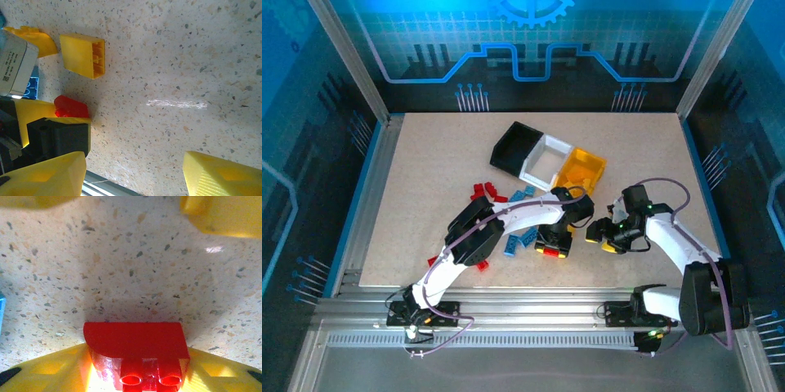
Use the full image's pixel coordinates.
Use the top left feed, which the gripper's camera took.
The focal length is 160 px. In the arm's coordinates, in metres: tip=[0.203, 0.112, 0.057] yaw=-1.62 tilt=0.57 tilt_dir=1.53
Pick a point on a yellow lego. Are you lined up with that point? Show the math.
Yellow lego: at (84, 55)
Going straight down, the gripper lands at: (166, 118)
Gap right in the picture ≈ -0.067 m
Gap up in the picture ≈ 0.047 m
Picture right, in the arm's axes = (cos(yaw), sin(yaw)) = (cos(-1.62), sin(-1.62)) = (-0.049, -0.999)
Picture up, in the arm's axes = (-sin(yaw), cos(yaw)) = (0.999, -0.049)
Move = gap right * picture right + gap up * picture up = -0.067 * (-0.049, -0.999) + 0.047 * (0.999, -0.049) = (0.050, 0.065) m
New position = tip + move = (0.203, 0.112) + (0.050, 0.065) = (0.253, 0.177) m
Length of the move = sqrt(0.050^2 + 0.065^2) = 0.082 m
Lined up (within 0.02 m)? 0.082 >= 0.02, so no
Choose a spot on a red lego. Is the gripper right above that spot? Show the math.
Red lego: at (71, 107)
Going straight down, the gripper lands at: (166, 118)
Gap right in the picture ≈ -0.107 m
Gap up in the picture ≈ -0.015 m (as if seen from straight overhead; perspective puts the point's pixel above the landing spot)
Picture right, in the arm's axes = (cos(yaw), sin(yaw)) = (cos(-1.62), sin(-1.62)) = (-0.049, -0.999)
Picture up, in the arm's axes = (-sin(yaw), cos(yaw)) = (0.999, -0.049)
Move = gap right * picture right + gap up * picture up = -0.107 * (-0.049, -0.999) + (-0.015) * (0.999, -0.049) = (-0.010, 0.108) m
New position = tip + move = (0.203, 0.112) + (-0.010, 0.108) = (0.193, 0.220) m
Length of the move = sqrt((-0.010)^2 + 0.108^2) = 0.108 m
Lined up (within 0.02 m)? 0.108 >= 0.02, so no
